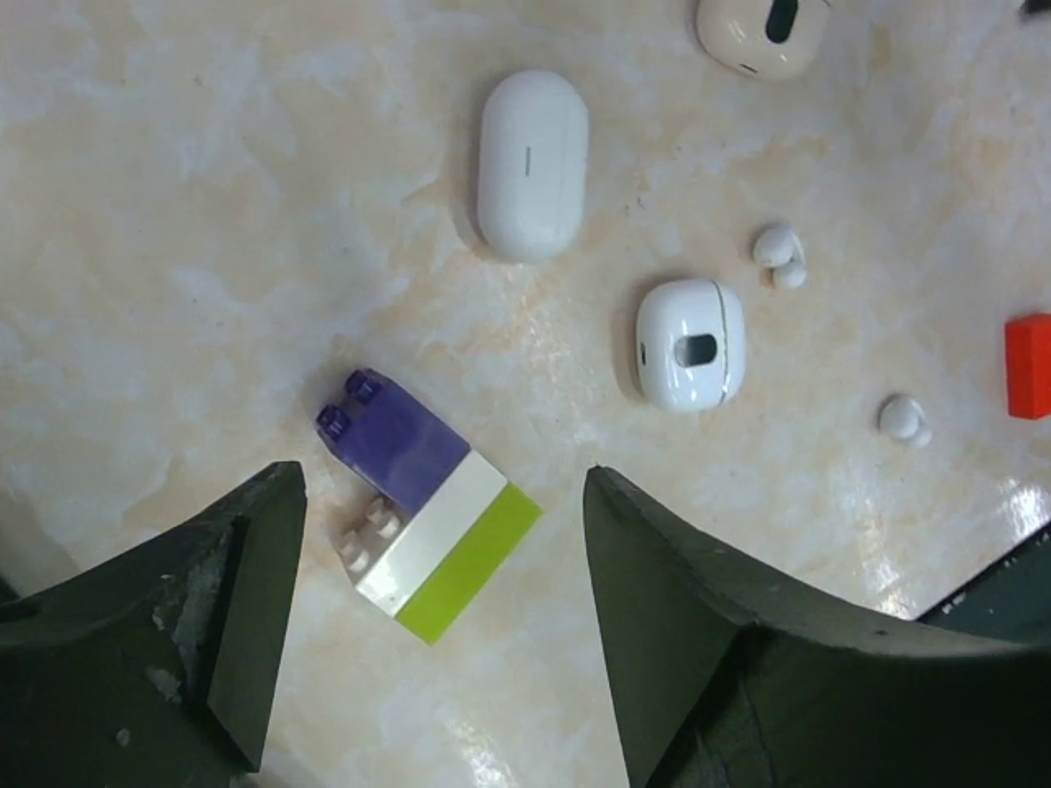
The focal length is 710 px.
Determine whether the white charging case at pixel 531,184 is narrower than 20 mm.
No
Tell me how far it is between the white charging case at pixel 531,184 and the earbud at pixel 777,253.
122 mm
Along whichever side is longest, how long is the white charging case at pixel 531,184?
65 mm
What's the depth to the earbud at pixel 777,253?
298 mm
